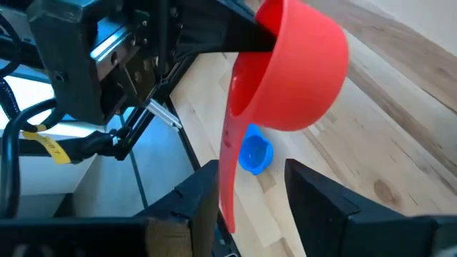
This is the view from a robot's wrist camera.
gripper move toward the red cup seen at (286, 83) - right 2 cm / up 4 cm / forward 2 cm
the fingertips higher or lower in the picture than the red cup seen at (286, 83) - lower
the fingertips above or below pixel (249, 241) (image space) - above
